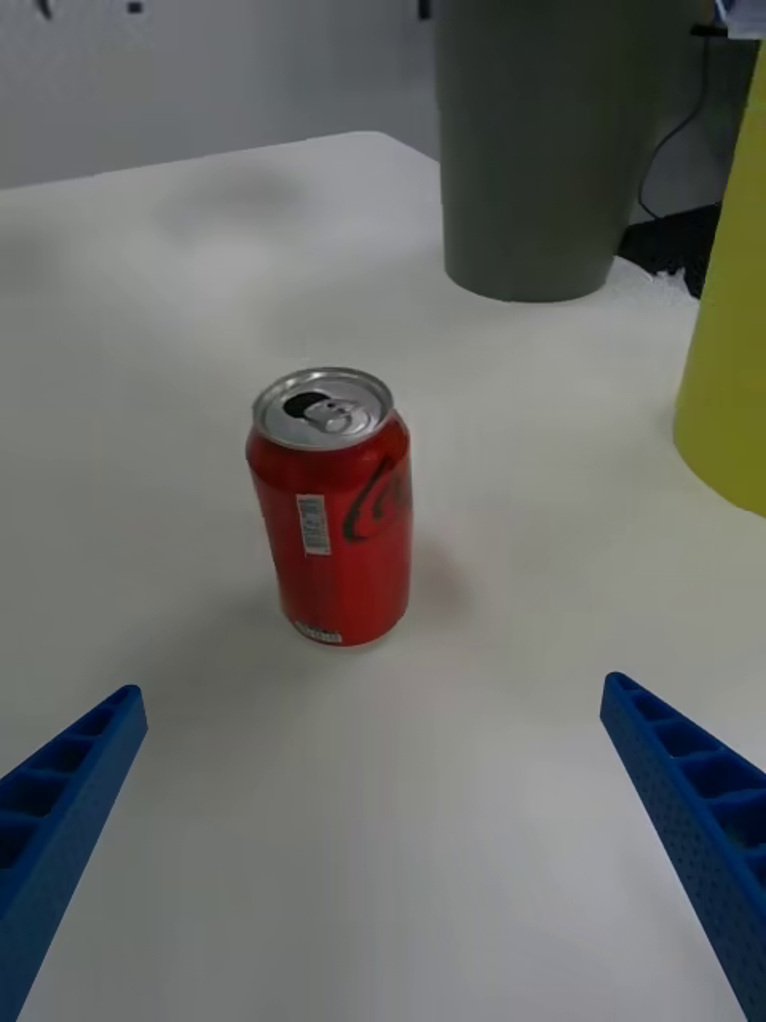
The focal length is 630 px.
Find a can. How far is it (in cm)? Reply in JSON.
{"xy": [334, 511], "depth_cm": 23.9}
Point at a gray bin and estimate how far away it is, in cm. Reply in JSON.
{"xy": [535, 146], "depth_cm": 48.2}
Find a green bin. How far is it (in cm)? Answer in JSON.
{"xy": [736, 321], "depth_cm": 33.5}
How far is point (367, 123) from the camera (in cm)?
161.7
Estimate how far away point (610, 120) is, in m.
0.460
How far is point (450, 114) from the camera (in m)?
0.516
